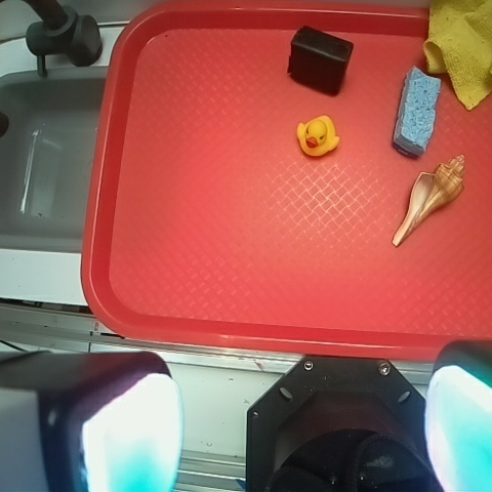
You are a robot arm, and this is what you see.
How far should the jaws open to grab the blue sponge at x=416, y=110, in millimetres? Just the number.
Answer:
30
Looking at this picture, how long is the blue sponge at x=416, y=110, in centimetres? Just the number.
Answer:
7.1
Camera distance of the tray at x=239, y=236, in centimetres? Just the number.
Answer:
29.1
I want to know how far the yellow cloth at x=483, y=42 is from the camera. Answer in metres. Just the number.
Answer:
0.269
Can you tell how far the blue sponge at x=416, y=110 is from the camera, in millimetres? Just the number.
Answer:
273
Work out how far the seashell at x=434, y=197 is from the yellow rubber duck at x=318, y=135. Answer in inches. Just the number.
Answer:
4.2
